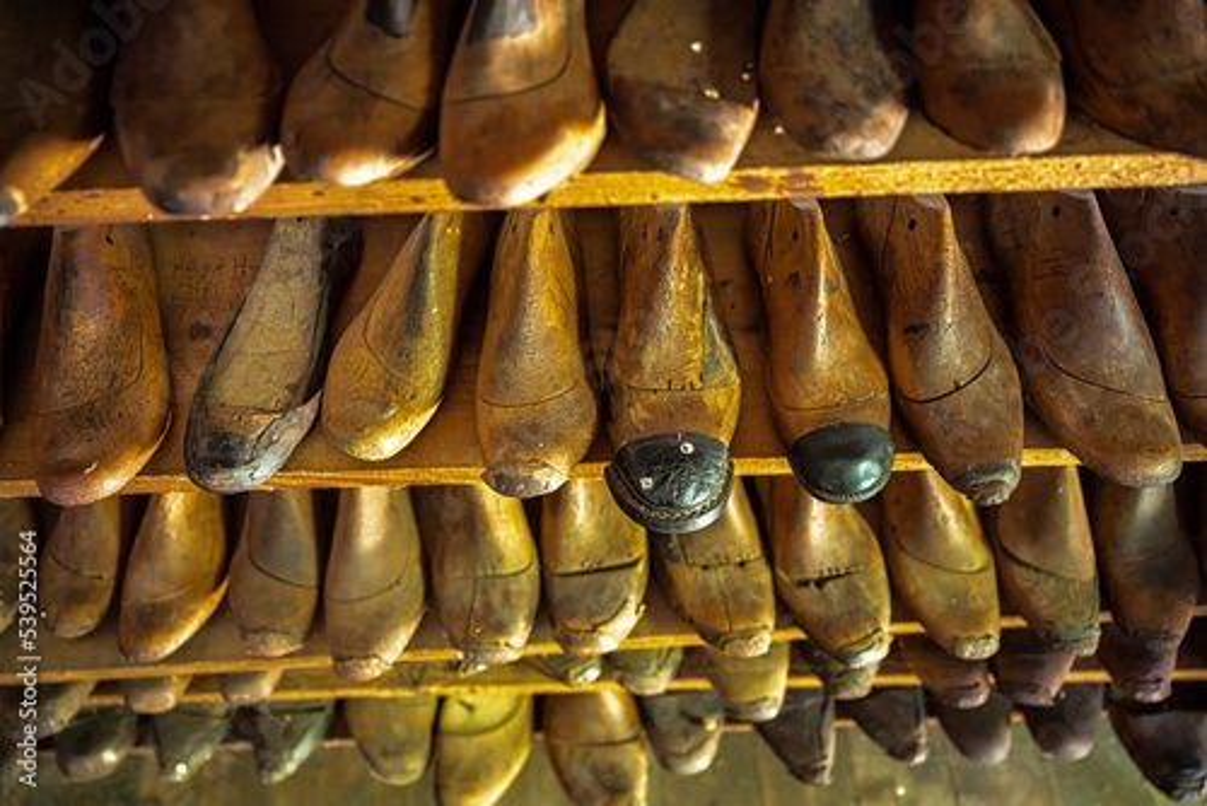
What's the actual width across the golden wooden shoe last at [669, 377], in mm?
roughly 85 mm
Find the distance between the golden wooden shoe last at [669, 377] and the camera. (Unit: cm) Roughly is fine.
roughly 110 cm
